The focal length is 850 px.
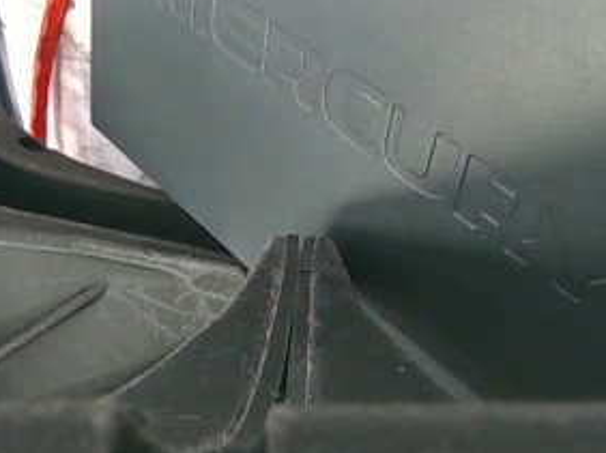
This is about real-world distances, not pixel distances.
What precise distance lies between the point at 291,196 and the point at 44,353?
0.216 feet

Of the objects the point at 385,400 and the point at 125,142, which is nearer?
the point at 385,400

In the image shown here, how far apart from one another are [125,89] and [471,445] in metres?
0.164

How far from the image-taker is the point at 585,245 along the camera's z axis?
0.109 meters

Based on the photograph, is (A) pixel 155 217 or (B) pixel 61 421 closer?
(B) pixel 61 421

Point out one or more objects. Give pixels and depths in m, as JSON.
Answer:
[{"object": "switch", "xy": [506, 52], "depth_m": 0.107}]

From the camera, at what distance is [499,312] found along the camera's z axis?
4.92 inches

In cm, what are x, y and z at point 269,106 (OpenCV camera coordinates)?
(-0.6, -2.1, 14.9)

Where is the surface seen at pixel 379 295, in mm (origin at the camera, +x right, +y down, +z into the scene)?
(13, 11, 145)

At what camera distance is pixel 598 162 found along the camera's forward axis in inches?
4.04

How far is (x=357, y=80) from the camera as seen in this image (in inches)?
5.10

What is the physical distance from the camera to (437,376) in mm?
141

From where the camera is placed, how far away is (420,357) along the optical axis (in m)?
0.142

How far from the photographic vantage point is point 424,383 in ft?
0.280

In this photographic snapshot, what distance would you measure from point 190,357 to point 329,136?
5.7 centimetres

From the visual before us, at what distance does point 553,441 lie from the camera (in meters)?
0.033

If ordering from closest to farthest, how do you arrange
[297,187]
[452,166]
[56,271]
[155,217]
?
[452,166]
[297,187]
[56,271]
[155,217]
